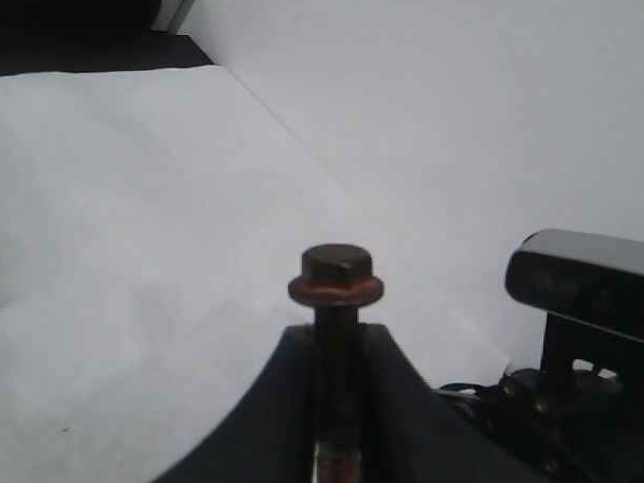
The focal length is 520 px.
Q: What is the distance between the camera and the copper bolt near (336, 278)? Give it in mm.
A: ~104 millimetres
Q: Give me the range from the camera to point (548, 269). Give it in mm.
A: ~199 millimetres
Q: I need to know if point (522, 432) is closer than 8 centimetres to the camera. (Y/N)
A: N
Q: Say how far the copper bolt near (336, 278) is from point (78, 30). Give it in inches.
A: ~24.6 inches
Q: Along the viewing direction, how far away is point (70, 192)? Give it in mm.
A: ~450 millimetres
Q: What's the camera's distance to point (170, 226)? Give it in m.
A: ~0.496 metres
